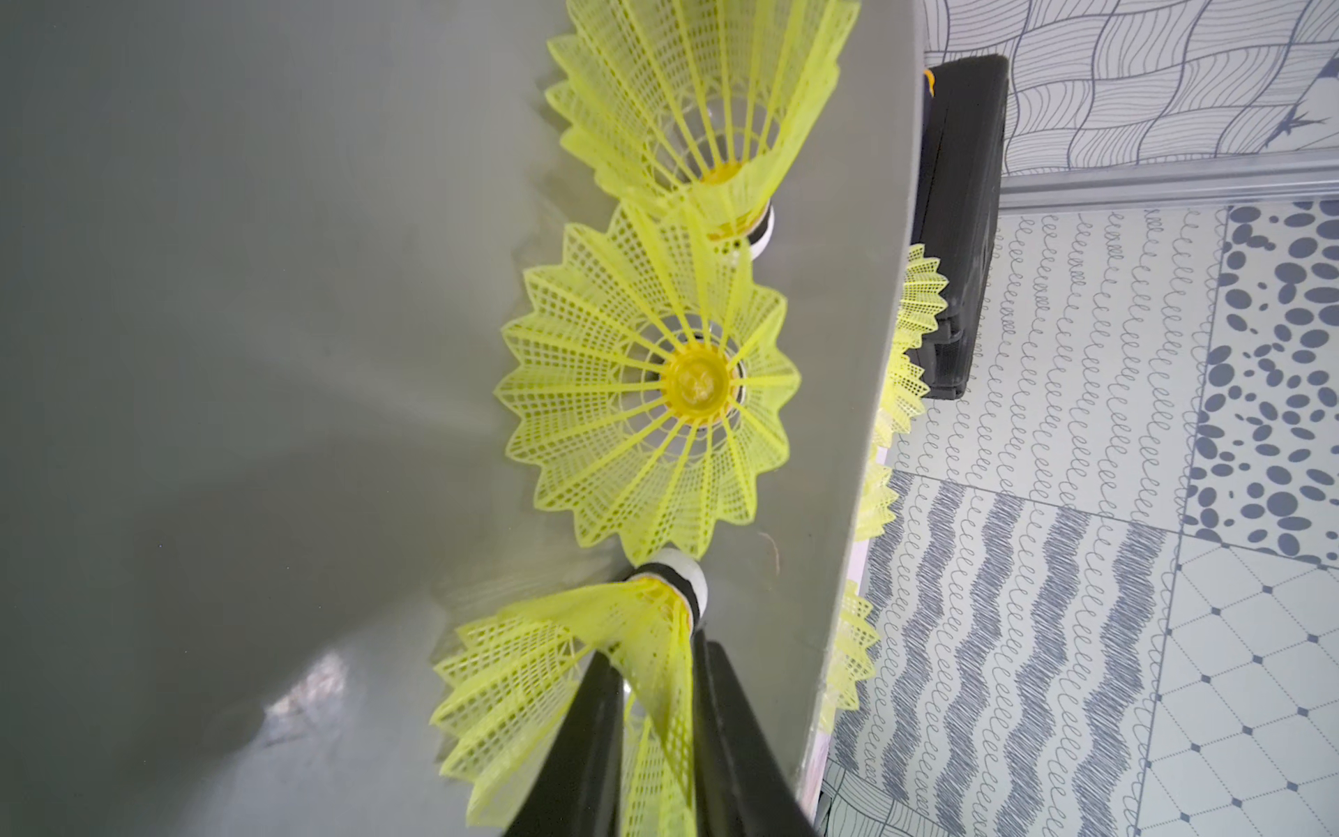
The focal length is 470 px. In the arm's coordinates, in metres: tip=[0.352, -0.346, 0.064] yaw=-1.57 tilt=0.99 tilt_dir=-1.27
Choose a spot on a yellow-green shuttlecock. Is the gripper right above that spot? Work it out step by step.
Yellow-green shuttlecock: pixel (653, 381)
Spot straight below the gripper: (660, 673)
Offset right in the image: about 0.033 m
Offset up in the image: about 0.049 m
Image right, in the arm's axes = (cos(yaw), sin(yaw)) = (cos(-1.57), sin(-1.57)) = (0.001, -1.000)
Image up, in the arm's axes = (-sin(yaw), cos(yaw)) = (1.000, 0.001)
Move = offset right * image right + offset up * image up = 0.033 * (0.001, -1.000) + 0.049 * (1.000, 0.001) = (0.049, -0.033) m
Target = tip + move = (0.352, -0.346) + (0.049, -0.033) = (0.401, -0.379) m
Distance to move = sqrt(0.049^2 + (-0.033)^2) = 0.059 m
Lined up (within 0.02 m)? 0.059 >= 0.02, so no
